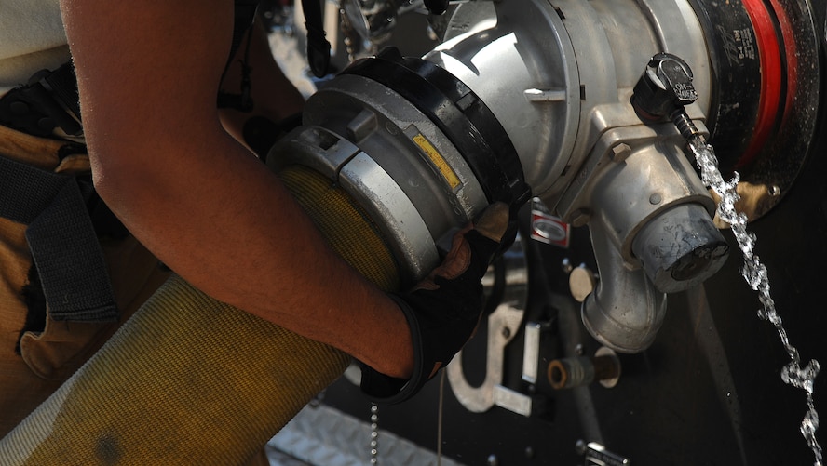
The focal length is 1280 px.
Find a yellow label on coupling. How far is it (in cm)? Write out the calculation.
Pixel: (438, 160)
Edges: (416, 135), (457, 185)
Apparent size = √((457 − 416)² + (185 − 135)²) = 65 px
Real size ≈ 5.2 cm
Distance = focal length × real size / apparent size = 1280 × 5.2 / 65 = 102.4 cm
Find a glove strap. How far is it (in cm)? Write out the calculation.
Pixel: (394, 384)
Edges: (386, 403), (415, 314)
Apparent size = √((415 − 386)² + (403 − 314)²) = 94 px
Real size ≈ 7.6 cm
Distance = focal length × real size / apparent size = 1280 × 7.6 / 94 = 103.5 cm
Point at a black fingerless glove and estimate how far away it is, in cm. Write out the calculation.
Pixel: (436, 323)
Edges: (384, 401), (492, 241)
Apparent size = √((492 − 384)² + (401 − 241)²) = 193 px
Real size ≈ 15.4 cm
Distance = focal length × real size / apparent size = 1280 × 15.4 / 193 = 102.1 cm
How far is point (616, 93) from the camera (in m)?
1.072
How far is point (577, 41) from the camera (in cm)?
105.4
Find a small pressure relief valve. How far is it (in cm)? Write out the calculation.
Pixel: (666, 93)
Edges: (657, 54), (686, 139)
Apparent size = √((686 − 657)² + (139 − 54)²) = 90 px
Real size ≈ 7.3 cm
Distance = focal length × real size / apparent size = 1280 × 7.3 / 90 = 103.8 cm
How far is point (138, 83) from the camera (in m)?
0.865
